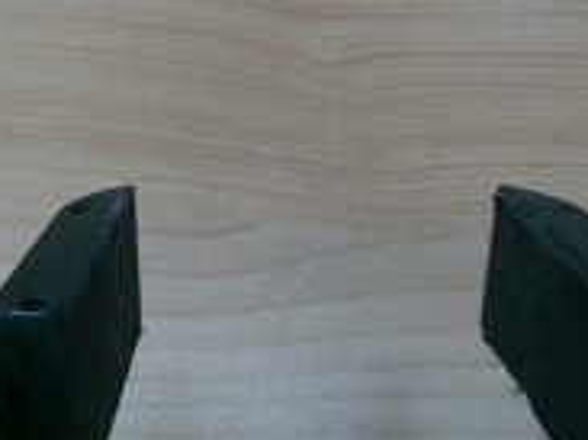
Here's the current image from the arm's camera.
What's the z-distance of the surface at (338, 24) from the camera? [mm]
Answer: The surface at (338, 24) sits about 186 mm away.
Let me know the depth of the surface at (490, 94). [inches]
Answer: Its depth is about 7 in.
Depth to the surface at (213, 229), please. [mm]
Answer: I'd estimate 157 mm.
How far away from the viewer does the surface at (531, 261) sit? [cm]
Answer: Approximately 9 cm.
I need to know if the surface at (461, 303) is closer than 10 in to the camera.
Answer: Yes
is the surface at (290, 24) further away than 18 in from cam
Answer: No
